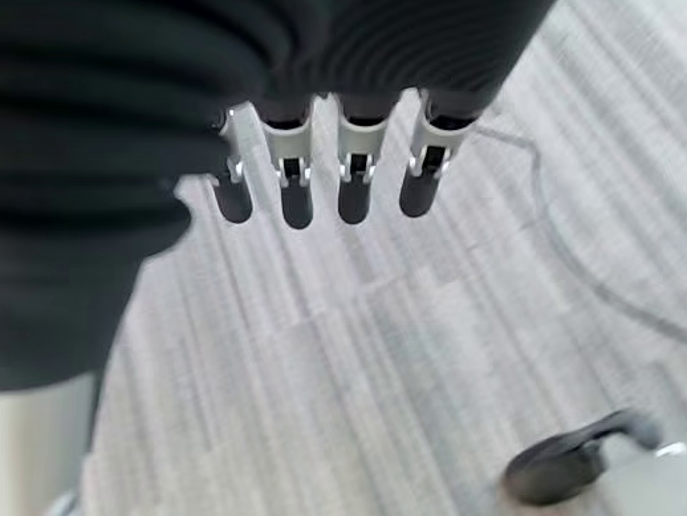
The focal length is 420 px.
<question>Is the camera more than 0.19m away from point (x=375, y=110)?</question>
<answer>No.</answer>
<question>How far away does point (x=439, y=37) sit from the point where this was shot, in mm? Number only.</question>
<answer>68</answer>
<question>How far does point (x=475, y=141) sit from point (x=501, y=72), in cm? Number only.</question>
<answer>56.3</answer>
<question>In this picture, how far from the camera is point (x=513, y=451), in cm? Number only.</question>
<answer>51.1</answer>
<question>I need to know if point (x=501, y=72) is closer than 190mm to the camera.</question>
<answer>Yes.</answer>
